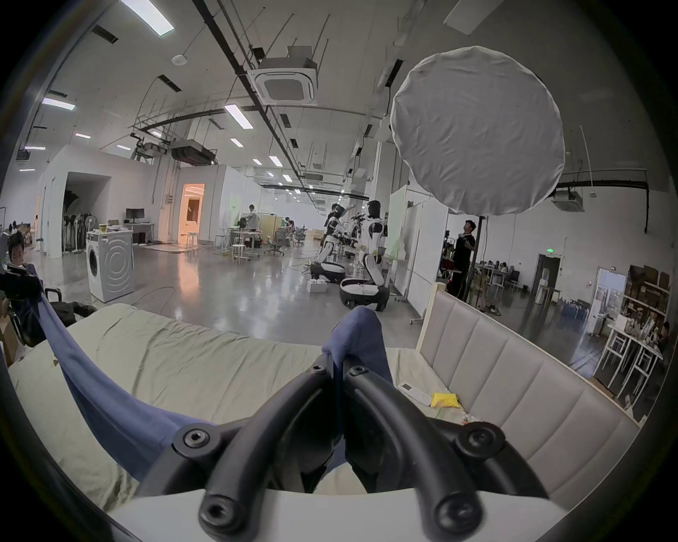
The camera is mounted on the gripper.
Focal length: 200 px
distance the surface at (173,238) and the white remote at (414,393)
26.2 ft
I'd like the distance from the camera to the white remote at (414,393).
2.2 ft
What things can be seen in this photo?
A bed with a padded headboard, a blue cloth held in a black gripper, a front-loading washing machine, robots, a round panel on a stand, tables, chairs and some people.
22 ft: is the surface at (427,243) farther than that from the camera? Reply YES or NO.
NO
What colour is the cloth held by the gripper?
Blue
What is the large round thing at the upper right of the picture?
A round grey fabric panel on a stand
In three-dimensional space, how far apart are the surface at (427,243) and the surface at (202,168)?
24.2 ft
